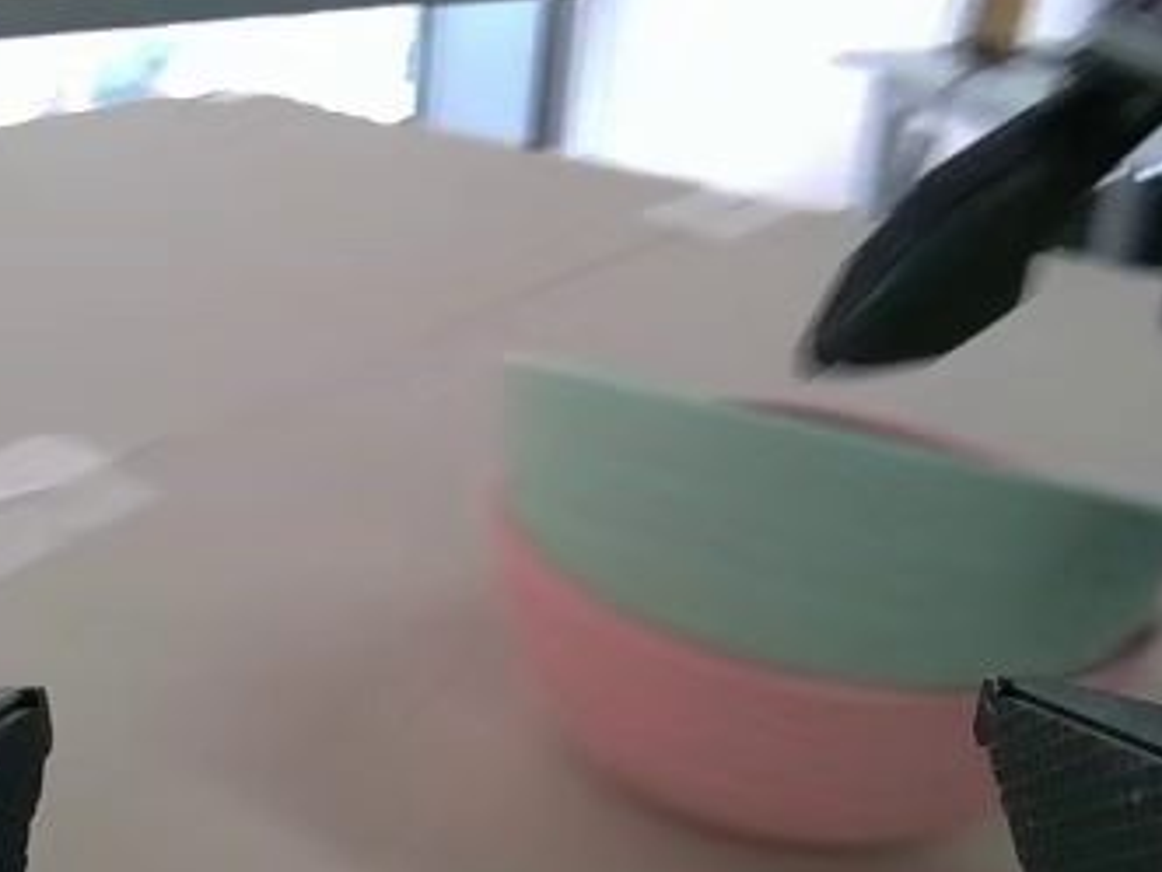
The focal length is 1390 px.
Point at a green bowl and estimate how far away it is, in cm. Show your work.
Position in the image: (806, 541)
Edges: (506, 490), (1161, 602)
Apparent size = sqrt((1161 - 506)**2 + (602 - 490)**2) = 665 px
True size ~ 11.1 cm
Distance = focal length * true size / apparent size = 1390 * 11.1 / 665 = 23.2 cm
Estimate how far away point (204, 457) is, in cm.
42.9
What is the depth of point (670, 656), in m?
0.241
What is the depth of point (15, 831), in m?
0.096
